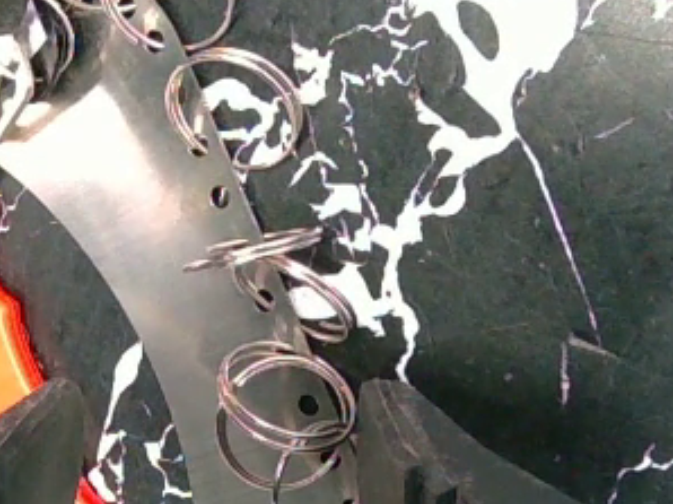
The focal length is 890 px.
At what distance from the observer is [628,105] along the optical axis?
0.13 meters

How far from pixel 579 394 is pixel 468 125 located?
0.04m

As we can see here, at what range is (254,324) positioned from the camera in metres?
0.16

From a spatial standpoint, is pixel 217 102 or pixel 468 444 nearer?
pixel 468 444

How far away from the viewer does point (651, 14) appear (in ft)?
0.43

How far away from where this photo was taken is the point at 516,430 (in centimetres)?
14.6

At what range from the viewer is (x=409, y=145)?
0.479 feet

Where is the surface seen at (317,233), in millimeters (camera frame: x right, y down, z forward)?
(-4, -3, 154)

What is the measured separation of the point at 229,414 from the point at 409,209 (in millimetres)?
51

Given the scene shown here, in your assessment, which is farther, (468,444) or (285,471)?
(285,471)

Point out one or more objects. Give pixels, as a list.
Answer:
- keyring (247, 57)

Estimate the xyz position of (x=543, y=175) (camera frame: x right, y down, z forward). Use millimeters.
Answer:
(31, -12, 139)

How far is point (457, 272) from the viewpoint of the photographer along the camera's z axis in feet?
0.48

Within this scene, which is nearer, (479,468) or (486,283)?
(479,468)

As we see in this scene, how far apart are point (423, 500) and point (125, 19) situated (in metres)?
0.11

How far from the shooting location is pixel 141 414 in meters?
0.17

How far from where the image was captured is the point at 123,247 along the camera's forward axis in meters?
0.17

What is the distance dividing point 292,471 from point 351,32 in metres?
0.08
